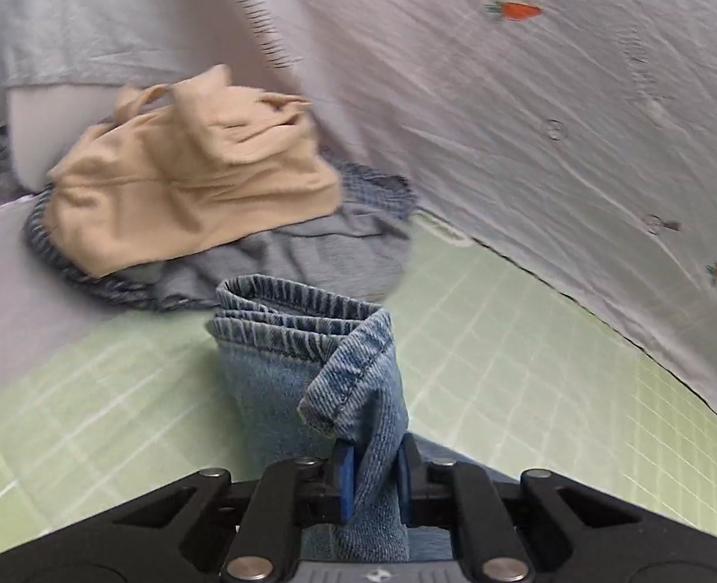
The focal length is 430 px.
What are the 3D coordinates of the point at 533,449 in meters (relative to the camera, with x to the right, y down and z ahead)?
(0.146, 0.129, 0.325)

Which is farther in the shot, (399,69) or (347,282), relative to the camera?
(399,69)

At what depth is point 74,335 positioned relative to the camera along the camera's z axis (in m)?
0.269

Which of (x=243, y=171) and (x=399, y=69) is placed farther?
(x=399, y=69)

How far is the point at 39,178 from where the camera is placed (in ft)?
1.203

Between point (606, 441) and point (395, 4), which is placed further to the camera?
point (395, 4)

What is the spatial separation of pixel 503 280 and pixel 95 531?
20.70 inches

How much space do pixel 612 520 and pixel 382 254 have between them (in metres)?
0.377

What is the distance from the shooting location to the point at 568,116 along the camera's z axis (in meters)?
0.495

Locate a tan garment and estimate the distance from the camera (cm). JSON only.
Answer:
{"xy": [193, 173], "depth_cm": 28.6}

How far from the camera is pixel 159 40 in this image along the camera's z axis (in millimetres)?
421

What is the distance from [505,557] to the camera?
0.057 metres

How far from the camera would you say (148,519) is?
0.074m

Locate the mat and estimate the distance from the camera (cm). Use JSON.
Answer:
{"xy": [523, 359], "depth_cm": 41.7}

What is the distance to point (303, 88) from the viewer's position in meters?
0.518

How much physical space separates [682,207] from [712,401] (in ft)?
1.009

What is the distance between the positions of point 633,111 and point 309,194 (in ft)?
1.408

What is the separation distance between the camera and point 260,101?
1.191 feet

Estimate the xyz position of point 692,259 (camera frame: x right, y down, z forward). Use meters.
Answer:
(0.461, -0.059, 0.474)
